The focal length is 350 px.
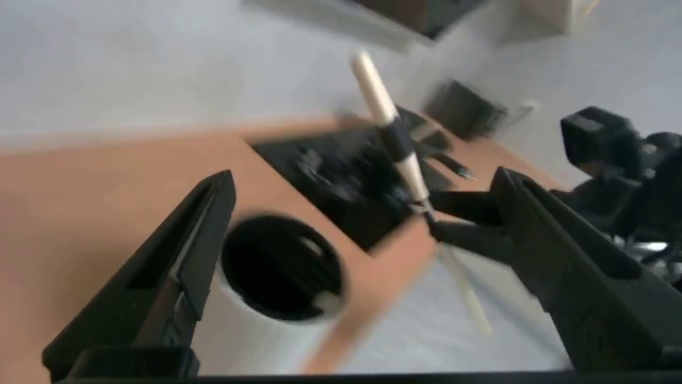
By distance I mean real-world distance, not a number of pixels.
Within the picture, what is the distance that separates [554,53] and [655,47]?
383 millimetres

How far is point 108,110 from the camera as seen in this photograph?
2.091 feet

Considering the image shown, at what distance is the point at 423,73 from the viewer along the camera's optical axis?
138.4 cm

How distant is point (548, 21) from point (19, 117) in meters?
2.038

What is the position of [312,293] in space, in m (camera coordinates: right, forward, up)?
(-0.028, 0.339, -0.097)

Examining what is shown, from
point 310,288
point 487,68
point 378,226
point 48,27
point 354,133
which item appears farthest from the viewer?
point 487,68

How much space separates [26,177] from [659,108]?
2204 mm

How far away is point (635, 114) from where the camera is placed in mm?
1603

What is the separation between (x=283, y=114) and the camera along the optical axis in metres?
0.963

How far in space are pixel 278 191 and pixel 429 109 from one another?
1214 mm

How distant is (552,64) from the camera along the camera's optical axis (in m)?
1.742

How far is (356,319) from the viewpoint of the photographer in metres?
0.565

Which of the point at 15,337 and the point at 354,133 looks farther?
the point at 354,133

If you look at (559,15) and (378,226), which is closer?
(378,226)

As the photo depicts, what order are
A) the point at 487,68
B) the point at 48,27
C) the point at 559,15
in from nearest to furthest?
the point at 48,27 < the point at 559,15 < the point at 487,68

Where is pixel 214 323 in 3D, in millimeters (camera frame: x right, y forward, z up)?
(-111, 304, -113)

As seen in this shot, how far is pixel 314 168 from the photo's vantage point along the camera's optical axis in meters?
0.837

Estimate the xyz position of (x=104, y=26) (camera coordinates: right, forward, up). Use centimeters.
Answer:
(-38.2, 55.4, 27.1)

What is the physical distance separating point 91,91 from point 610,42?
6.657 ft

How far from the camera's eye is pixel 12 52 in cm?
49.4

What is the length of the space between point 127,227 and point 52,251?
99 millimetres

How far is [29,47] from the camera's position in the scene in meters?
0.505
